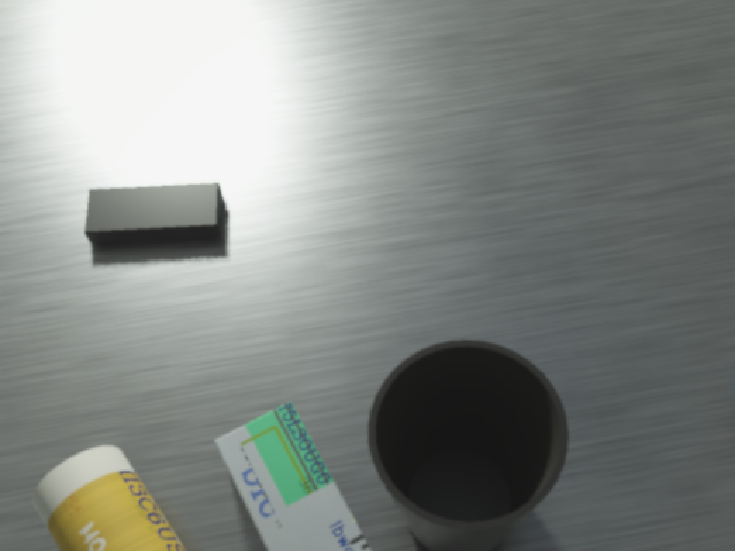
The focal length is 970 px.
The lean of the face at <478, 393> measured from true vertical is 7 degrees.
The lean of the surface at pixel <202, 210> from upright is 90 degrees.
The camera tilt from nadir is 29 degrees.
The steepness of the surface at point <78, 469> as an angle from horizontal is 10 degrees.
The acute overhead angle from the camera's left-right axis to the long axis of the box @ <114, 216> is 2 degrees.
